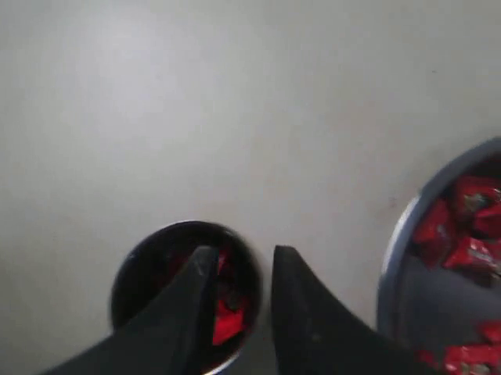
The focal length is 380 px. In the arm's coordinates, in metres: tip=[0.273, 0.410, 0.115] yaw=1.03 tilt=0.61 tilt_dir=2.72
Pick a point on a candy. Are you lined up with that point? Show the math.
Candy: at (228, 322)
Spot straight below the gripper: (255, 272)
Offset right in the image ≈ -0.013 m
Offset up in the image ≈ -0.023 m
Image right, in the arm's axes = (cos(yaw), sin(yaw)) = (cos(1.03), sin(1.03)) = (0.515, 0.857)
Image up, in the arm's axes = (-sin(yaw), cos(yaw)) = (-0.857, 0.515)
Move = offset right × image right + offset up × image up = -0.013 × (0.515, 0.857) + (-0.023) × (-0.857, 0.515) = (0.013, -0.023) m
New position = tip + move = (0.273, 0.410) + (0.013, -0.023) = (0.286, 0.387) m
Length of the move = √(0.013² + (-0.023)²) = 0.026 m
Lined up (within 0.02 m)? 0.026 ≥ 0.02, so no
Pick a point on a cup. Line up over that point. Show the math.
Cup: at (126, 273)
Spot straight below the gripper: (255, 272)
Offset right in the image ≈ -0.057 m
Offset up in the image ≈ 0.000 m
Image right, in the arm's axes = (cos(yaw), sin(yaw)) = (cos(1.03), sin(1.03)) = (0.515, 0.857)
Image up, in the arm's axes = (-sin(yaw), cos(yaw)) = (-0.857, 0.515)
Move = offset right × image right + offset up × image up = -0.057 × (0.515, 0.857) + 0.000 × (-0.857, 0.515) = (-0.029, -0.049) m
New position = tip + move = (0.273, 0.410) + (-0.029, -0.049) = (0.244, 0.361) m
Length of the move = √((-0.029)² + (-0.049)²) = 0.057 m
Lined up before the move (within 0.02 m)? 0.057 ≥ 0.02, so no
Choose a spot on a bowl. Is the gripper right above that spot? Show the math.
Bowl: at (391, 258)
Spot straight below the gripper: (255, 272)
Offset right in the image ≈ 0.071 m
Offset up in the image ≈ 0.009 m
Image right, in the arm's axes = (cos(yaw), sin(yaw)) = (cos(1.03), sin(1.03)) = (0.515, 0.857)
Image up, in the arm's axes = (-sin(yaw), cos(yaw)) = (-0.857, 0.515)
Move = offset right × image right + offset up × image up = 0.071 × (0.515, 0.857) + 0.009 × (-0.857, 0.515) = (0.029, 0.065) m
New position = tip + move = (0.273, 0.410) + (0.029, 0.065) = (0.302, 0.475) m
Length of the move = √(0.029² + 0.065²) = 0.071 m
Lined up (within 0.02 m)? 0.071 ≥ 0.02, so no
